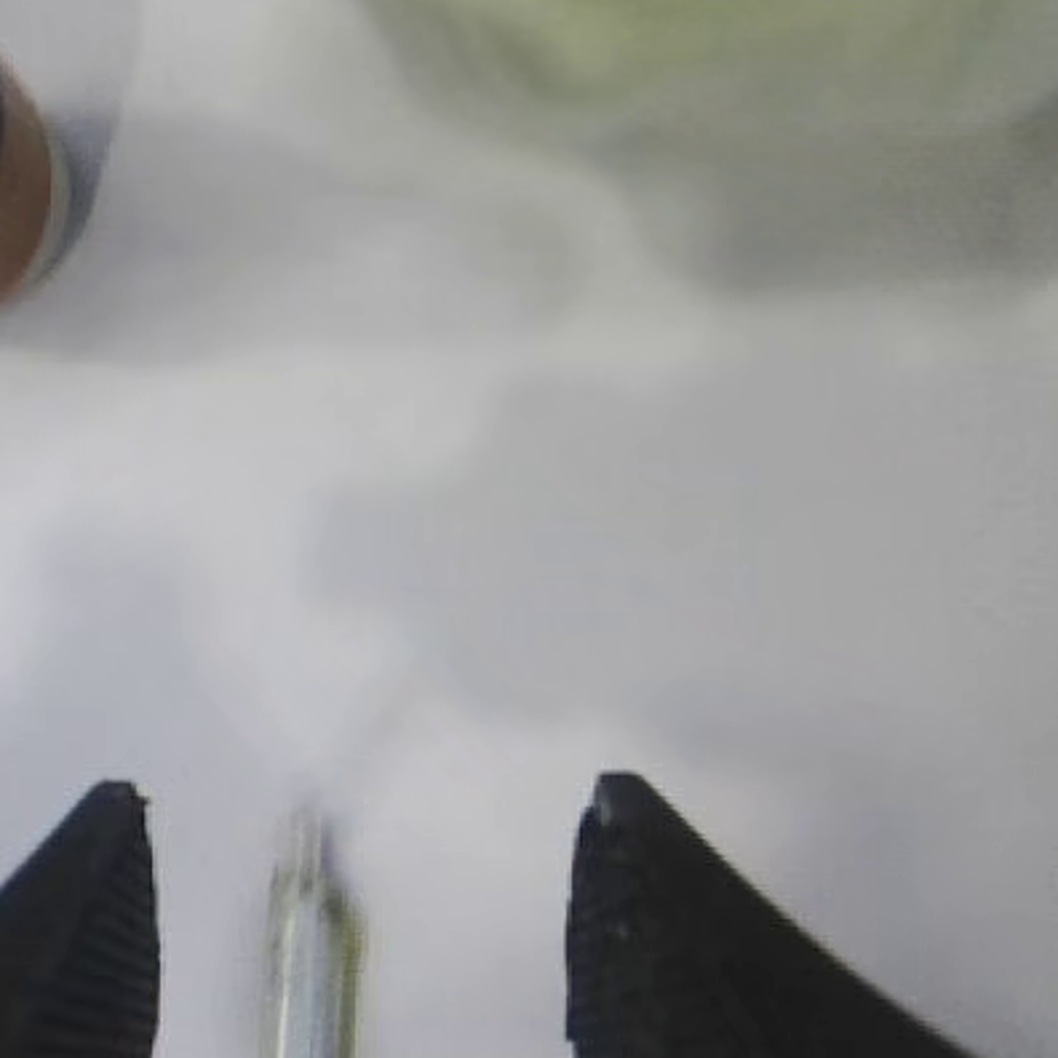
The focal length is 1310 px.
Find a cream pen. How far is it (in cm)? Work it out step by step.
Pixel: (305, 1019)
Opposite edges: (259, 1018), (356, 1022)
Size in the image = sqrt((356 - 259)^2 + (1022 - 1018)^2) = 97 px
Physical size: about 1.7 cm
Distance = focal length * physical size / size in the image = 1310 * 1.7 / 97 = 23.0 cm
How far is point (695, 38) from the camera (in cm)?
26.9
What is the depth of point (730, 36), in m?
0.268
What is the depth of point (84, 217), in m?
0.282
